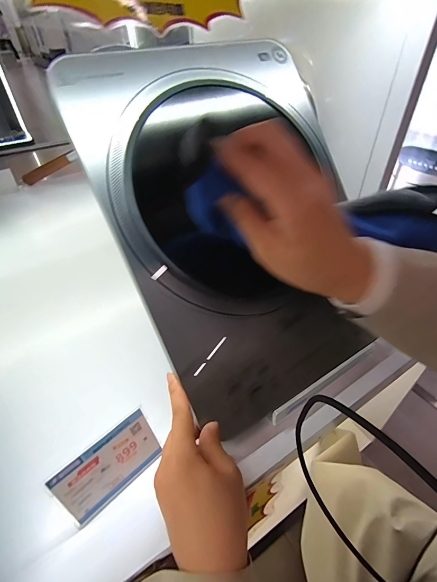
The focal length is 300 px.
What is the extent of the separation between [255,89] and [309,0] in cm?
26.5

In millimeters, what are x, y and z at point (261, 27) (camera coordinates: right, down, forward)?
(79, -487, 560)

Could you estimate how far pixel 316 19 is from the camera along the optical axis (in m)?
0.491

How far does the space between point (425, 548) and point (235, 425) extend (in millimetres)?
300

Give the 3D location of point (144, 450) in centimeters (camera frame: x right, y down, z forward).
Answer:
(-7.6, 16.4, 31.4)

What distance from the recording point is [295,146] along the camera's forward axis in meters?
0.207

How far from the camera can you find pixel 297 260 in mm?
227

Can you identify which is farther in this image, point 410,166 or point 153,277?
point 410,166

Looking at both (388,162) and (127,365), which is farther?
(127,365)

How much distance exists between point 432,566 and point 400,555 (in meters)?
0.034

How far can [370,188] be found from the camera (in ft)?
1.679

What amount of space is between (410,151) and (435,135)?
0.096 metres

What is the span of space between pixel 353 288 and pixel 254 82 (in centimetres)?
28.5

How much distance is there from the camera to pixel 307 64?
0.555 meters

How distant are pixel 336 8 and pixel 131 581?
751 mm

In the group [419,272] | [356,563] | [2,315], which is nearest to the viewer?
[419,272]

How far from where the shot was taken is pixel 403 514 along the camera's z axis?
16.52 inches

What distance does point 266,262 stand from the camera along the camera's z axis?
23.7 cm

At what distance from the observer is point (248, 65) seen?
1.209ft

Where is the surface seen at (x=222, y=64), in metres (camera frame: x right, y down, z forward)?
(0.005, -0.264, 0.354)

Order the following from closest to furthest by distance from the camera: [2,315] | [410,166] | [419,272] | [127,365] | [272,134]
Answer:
[272,134] → [419,272] → [2,315] → [127,365] → [410,166]

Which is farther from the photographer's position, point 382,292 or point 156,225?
point 156,225

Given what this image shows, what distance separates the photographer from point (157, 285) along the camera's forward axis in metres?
0.301
